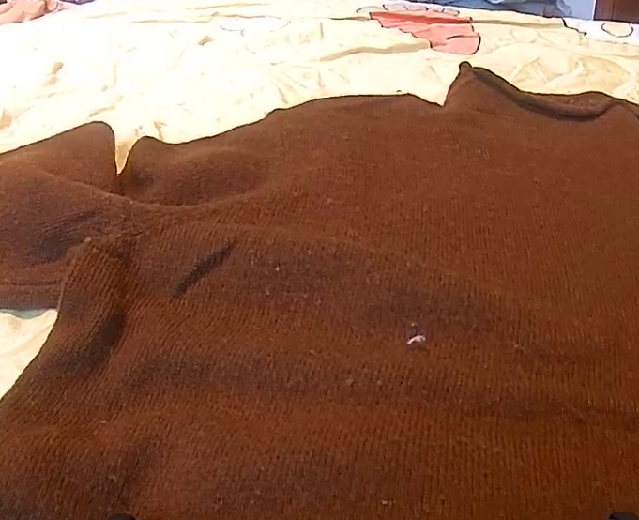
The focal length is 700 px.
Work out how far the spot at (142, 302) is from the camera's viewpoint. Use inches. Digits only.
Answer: 7.7
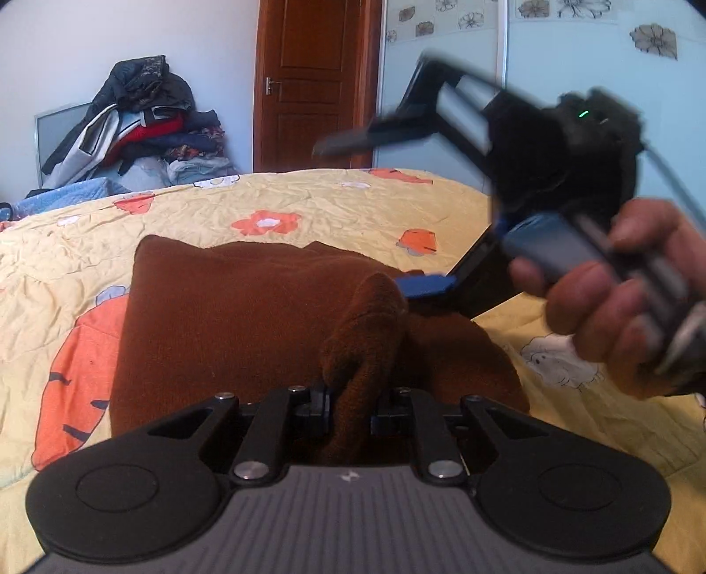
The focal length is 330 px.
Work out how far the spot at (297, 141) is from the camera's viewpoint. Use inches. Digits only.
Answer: 88.5
